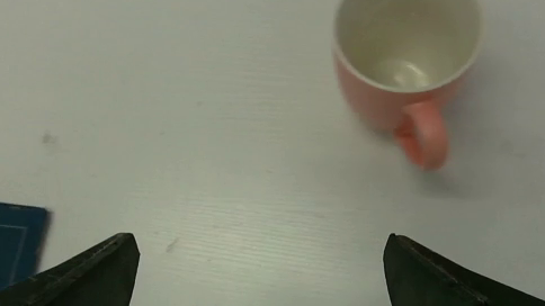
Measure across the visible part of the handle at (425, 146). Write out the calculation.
Real size ~ 4.1 cm
Edge pixels: (409, 104), (434, 169)
Size in pixels = sqrt((434 - 409)**2 + (169 - 104)**2) = 70 px
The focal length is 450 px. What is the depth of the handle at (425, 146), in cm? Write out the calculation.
Distance = focal length * real size / size in pixels = 450 * 4.1 / 70 = 26.4 cm
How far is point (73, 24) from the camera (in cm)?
41.2
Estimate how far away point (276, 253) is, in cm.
32.8
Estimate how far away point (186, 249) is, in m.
0.342
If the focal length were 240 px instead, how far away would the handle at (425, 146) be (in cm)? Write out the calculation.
Distance = focal length * real size / size in pixels = 240 * 4.1 / 70 = 14.1 cm
